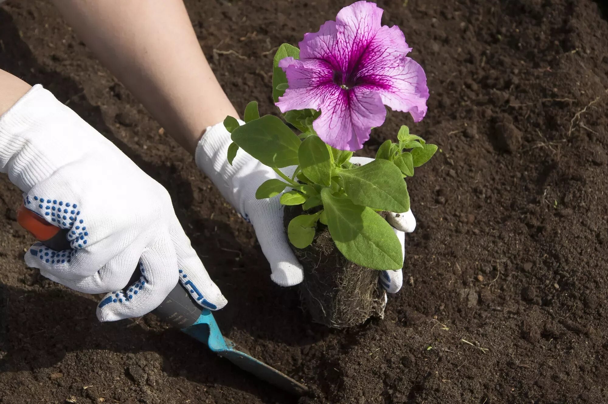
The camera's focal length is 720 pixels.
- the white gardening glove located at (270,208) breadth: 8.9 cm
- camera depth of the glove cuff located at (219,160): 53.7 cm
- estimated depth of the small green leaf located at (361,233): 42.2 cm
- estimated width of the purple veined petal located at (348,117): 3.7 cm
